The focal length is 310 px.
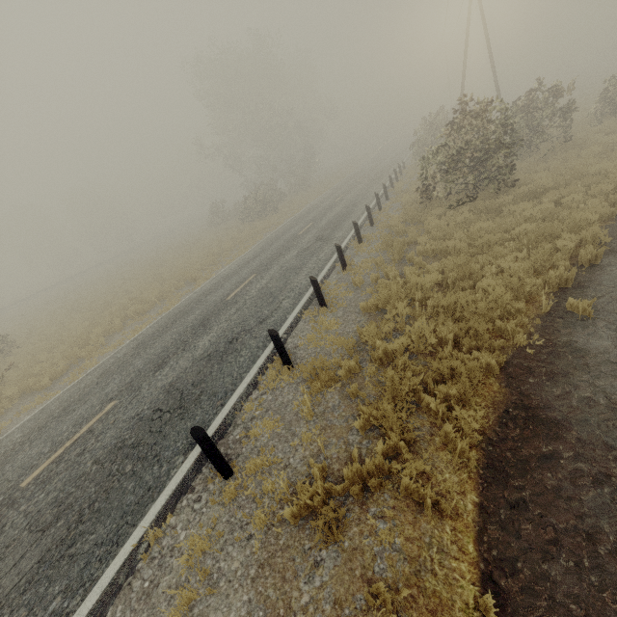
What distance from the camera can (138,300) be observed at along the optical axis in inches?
636

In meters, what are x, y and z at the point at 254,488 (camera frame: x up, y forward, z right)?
(-2.69, 4.61, -0.81)

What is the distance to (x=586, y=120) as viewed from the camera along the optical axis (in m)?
17.3

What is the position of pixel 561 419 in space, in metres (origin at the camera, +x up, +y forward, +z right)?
(-1.51, 4.18, 3.43)

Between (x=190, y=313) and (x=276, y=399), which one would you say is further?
(x=190, y=313)

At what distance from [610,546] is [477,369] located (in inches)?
91.2

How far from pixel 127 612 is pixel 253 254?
1546 centimetres

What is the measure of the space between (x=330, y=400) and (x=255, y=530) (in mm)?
2301

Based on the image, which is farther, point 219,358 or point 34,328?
point 34,328

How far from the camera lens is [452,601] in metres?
2.98

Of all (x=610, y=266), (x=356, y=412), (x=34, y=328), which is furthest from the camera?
(x=34, y=328)

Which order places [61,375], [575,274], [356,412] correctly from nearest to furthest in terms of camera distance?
1. [356,412]
2. [575,274]
3. [61,375]

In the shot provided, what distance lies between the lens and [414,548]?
3.39 meters

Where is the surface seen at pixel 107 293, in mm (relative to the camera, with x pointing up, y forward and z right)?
(1099, 22688, -14782)

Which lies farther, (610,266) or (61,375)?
(61,375)

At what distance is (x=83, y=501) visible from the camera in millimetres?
5227

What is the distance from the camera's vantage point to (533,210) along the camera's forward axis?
9719 mm

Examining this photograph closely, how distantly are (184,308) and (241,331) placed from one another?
16.6 feet

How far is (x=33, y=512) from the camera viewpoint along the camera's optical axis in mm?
5371

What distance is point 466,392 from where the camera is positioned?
4797 millimetres

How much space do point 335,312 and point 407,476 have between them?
5.10 metres
